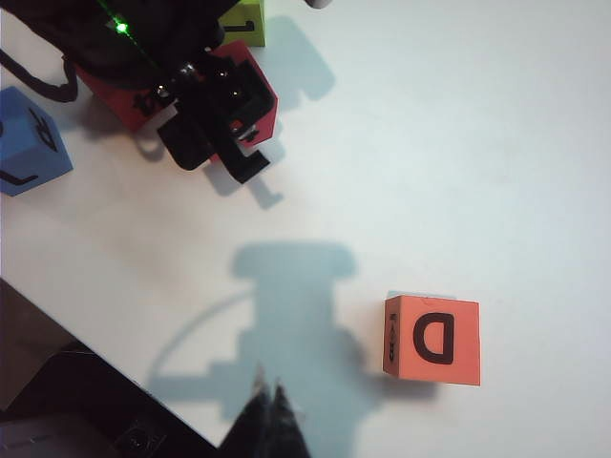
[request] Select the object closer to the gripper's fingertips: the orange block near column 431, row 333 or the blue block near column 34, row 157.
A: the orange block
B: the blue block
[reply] A
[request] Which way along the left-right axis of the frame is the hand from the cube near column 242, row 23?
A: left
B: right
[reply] B
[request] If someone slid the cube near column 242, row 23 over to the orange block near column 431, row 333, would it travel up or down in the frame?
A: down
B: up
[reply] A
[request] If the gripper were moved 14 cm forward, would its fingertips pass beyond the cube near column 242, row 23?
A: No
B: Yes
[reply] A
